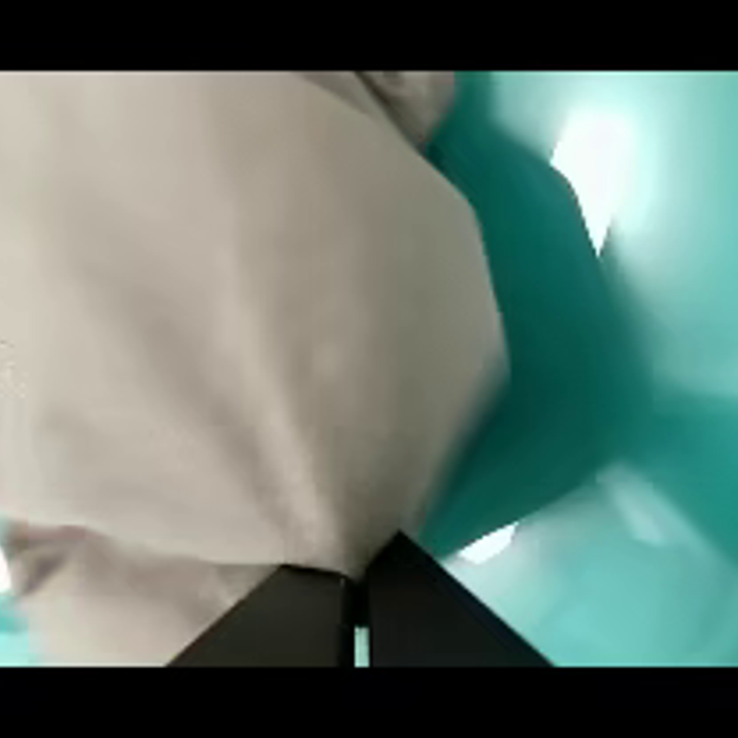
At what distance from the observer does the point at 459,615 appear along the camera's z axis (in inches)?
4.53

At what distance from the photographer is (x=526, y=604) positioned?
0.748 ft

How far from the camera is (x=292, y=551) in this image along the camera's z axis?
0.515 feet

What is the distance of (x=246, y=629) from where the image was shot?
11.1 cm

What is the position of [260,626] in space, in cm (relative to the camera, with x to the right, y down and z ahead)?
(-1.5, 3.6, 11.2)

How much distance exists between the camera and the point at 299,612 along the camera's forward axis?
117 mm

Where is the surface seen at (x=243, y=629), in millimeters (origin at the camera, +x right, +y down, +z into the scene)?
(-17, 36, 111)

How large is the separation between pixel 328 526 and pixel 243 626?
45mm

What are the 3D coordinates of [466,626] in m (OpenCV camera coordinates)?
(0.014, 0.036, 0.112)

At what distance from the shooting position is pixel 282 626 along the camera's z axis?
0.11 metres

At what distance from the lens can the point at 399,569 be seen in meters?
0.13

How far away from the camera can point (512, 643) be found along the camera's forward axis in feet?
0.35

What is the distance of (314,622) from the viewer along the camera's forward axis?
0.375 ft
